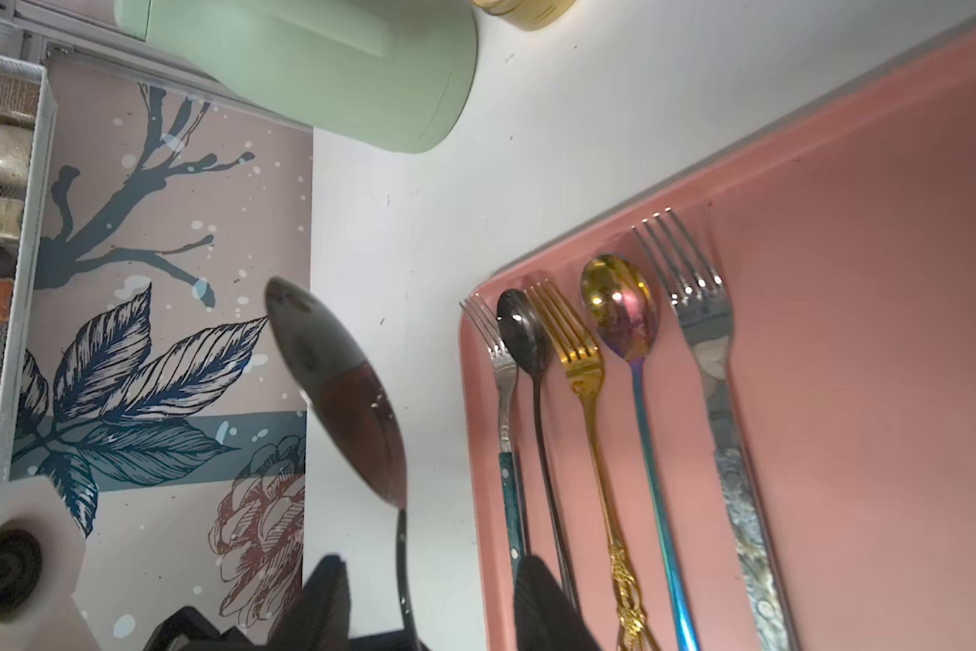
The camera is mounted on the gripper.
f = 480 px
In this shot, the vertical image direction of the gold fork @ (579, 354) with respect to the tray @ (899, 227) is down.
the silver fork @ (485, 321) is the destination; in depth from the camera, the tray @ (899, 227) goes farther
Pushing the gold fork @ (579, 354) to the tray @ (899, 227) moves it, in depth from the camera, closer
Moving the silver fork @ (485, 321) over to the tray @ (899, 227) requires a horizontal shift in the frame to the right.
